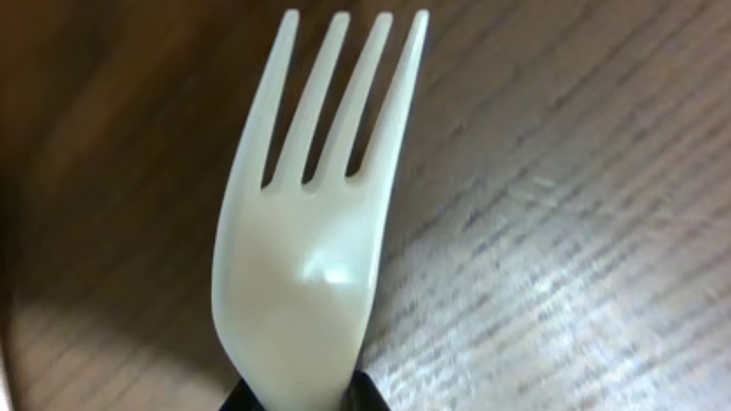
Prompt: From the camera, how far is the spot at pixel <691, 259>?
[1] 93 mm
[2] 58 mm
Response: 1

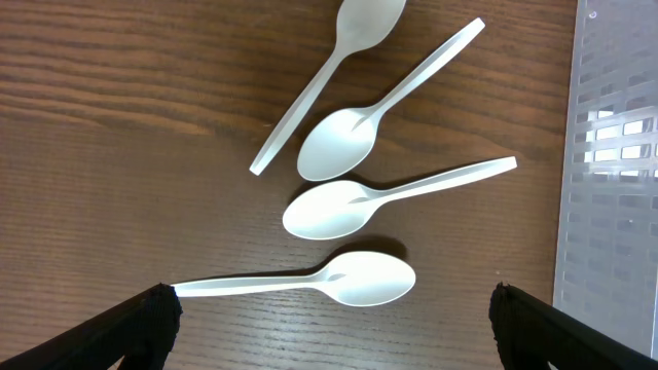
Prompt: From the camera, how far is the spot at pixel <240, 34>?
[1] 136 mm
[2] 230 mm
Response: 2

